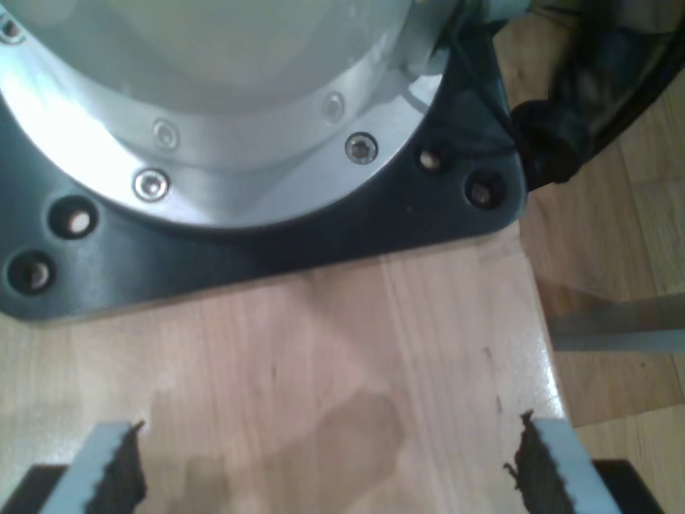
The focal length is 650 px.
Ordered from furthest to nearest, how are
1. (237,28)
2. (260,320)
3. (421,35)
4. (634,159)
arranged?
(634,159)
(260,320)
(421,35)
(237,28)

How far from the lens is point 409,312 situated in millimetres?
183

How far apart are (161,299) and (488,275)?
91 mm

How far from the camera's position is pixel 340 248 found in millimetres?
180

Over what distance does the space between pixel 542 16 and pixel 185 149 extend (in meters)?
1.00

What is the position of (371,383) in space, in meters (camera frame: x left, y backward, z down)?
(-0.008, -0.180, 0.034)

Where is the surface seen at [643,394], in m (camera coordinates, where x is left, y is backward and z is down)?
(-0.404, -0.888, 0.179)

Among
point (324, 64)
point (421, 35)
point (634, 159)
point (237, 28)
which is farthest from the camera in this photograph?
point (634, 159)

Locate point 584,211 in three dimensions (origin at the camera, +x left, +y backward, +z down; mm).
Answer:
(-353, -961, -74)

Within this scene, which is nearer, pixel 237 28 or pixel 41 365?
pixel 237 28

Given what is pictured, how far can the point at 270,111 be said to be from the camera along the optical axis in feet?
0.47

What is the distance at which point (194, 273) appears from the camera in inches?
6.89

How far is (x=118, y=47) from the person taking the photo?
0.11m

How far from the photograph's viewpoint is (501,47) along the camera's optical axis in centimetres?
101.2

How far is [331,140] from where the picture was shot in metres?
0.17

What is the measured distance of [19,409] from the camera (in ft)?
0.56

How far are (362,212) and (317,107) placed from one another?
0.04 metres

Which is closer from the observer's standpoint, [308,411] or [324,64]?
[324,64]

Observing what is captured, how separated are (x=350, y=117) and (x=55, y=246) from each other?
3.31 inches

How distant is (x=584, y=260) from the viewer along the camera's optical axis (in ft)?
3.12

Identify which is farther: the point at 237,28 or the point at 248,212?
the point at 248,212

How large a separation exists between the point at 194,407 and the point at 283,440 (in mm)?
25
